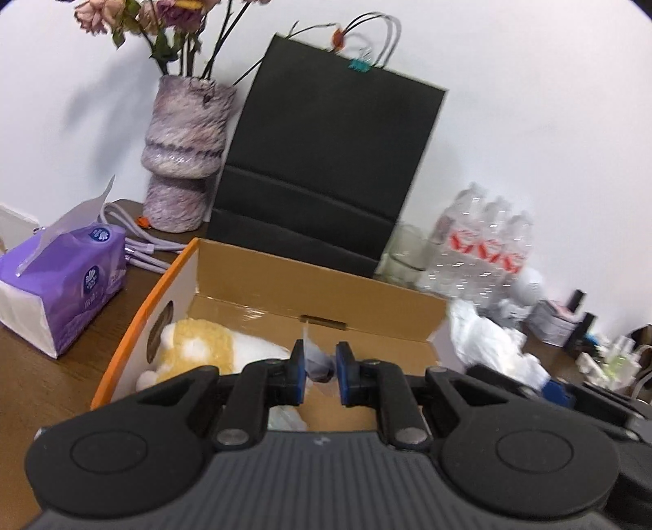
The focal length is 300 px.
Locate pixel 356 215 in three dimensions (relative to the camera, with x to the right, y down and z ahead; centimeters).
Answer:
(4.6, -8.0, 41.5)

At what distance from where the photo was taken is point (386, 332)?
38.5 centimetres

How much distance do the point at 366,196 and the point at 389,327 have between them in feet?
0.583

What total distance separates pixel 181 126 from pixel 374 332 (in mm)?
384

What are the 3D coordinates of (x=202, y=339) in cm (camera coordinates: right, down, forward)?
(-8.5, 4.7, 20.1)

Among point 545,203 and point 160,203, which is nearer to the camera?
point 160,203

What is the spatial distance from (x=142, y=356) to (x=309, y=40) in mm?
474

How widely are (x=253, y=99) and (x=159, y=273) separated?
0.258 m

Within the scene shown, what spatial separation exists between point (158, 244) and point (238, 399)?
0.390 metres

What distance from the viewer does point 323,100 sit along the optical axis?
1.176 ft

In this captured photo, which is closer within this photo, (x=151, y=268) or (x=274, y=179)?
(x=151, y=268)

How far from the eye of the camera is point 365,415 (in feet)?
0.861

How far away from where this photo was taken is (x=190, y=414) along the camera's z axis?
6.5 cm

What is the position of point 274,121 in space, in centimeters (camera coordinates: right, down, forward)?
(-6.5, -20.2, 36.7)

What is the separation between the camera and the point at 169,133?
1.164ft

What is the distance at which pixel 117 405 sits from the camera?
6.0 cm

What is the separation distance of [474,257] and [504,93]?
1.049 ft

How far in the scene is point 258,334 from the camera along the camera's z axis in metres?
0.313

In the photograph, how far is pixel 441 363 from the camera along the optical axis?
361mm

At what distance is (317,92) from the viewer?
0.354 m

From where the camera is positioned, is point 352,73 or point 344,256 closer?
point 352,73

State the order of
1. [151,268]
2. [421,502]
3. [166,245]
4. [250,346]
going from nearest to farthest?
[421,502] < [250,346] < [151,268] < [166,245]

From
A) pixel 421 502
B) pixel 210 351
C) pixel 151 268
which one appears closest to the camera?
pixel 421 502
